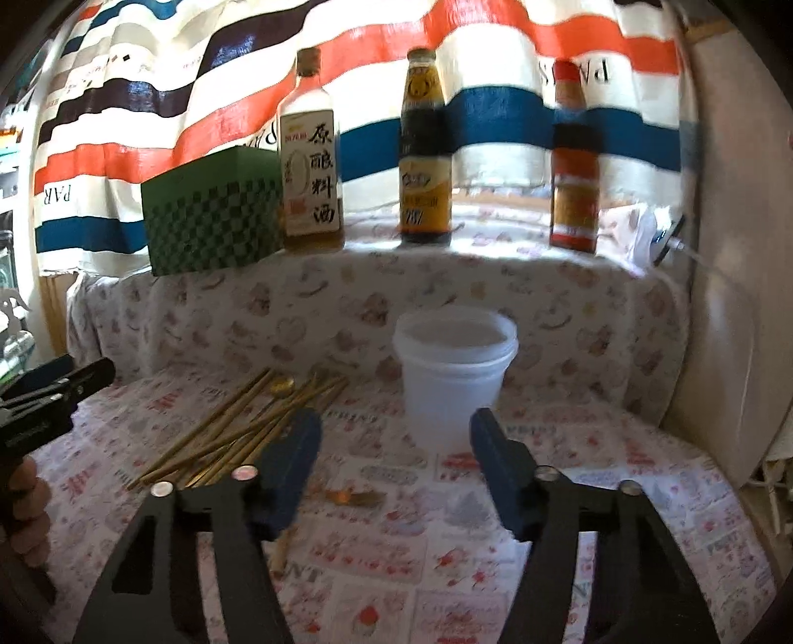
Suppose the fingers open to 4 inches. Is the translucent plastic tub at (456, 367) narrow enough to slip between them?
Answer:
Yes
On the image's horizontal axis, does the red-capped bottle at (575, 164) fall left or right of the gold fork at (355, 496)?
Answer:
right
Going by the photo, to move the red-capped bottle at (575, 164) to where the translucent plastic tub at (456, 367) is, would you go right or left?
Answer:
left
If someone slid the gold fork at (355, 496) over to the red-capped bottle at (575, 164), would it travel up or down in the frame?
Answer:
up
